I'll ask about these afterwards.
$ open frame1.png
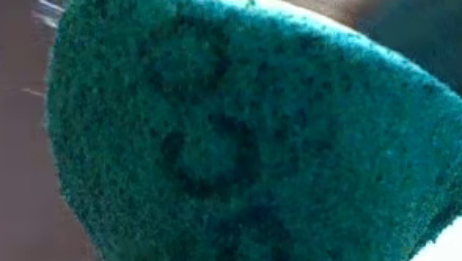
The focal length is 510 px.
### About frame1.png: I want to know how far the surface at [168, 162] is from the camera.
Maybe 2.4 inches.

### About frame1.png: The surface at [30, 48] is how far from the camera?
I'd say 8.8 inches.

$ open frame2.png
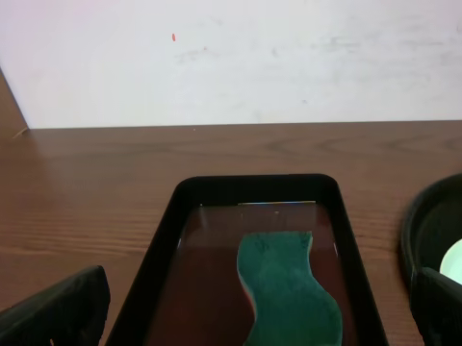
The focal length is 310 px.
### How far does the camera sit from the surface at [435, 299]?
Approximately 3.1 inches.

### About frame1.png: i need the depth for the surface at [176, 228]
Its depth is about 2.5 inches.

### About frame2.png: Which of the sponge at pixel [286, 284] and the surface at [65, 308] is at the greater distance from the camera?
The sponge at pixel [286, 284] is the farther one.

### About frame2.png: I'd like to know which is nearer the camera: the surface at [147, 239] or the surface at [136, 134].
Should be the surface at [147, 239].

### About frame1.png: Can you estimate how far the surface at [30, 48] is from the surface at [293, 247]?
About 7.7 inches apart.

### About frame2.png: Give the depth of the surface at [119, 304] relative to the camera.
11.6 inches or so.

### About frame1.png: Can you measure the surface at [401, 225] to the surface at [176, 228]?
~1.1 inches

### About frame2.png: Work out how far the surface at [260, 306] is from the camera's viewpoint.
Close to 9.4 inches.

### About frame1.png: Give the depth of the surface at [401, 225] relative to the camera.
Maybe 2.5 inches.

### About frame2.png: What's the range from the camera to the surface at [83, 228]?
About 15.6 inches.

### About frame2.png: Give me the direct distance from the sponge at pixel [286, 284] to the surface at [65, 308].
approx 7.9 inches

